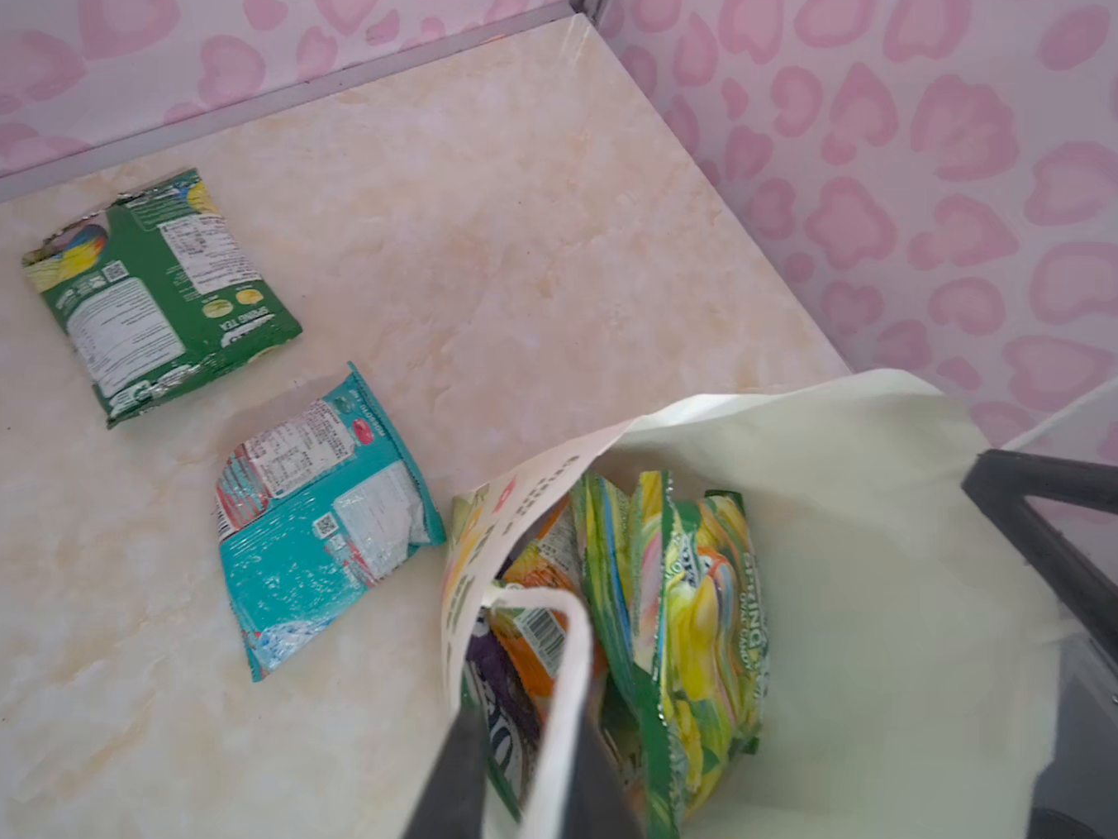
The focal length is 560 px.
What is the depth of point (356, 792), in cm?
34.5
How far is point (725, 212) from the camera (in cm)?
58.1
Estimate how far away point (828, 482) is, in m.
0.276
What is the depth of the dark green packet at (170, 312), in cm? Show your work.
True span ≈ 13.7 cm
Endpoints: (112, 204), (208, 382)
Span in pixels = √((208 − 112)² + (382 − 204)²) = 202 px
Distance = focal length × true span ÷ span in pixels = 560 × 13.7 ÷ 202 = 38.0 cm
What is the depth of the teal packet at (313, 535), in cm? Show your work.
True span ≈ 11.8 cm
Endpoints: (244, 441), (360, 598)
Span in pixels = √((360 − 244)² + (598 − 441)²) = 195 px
Distance = focal length × true span ÷ span in pixels = 560 × 11.8 ÷ 195 = 33.9 cm
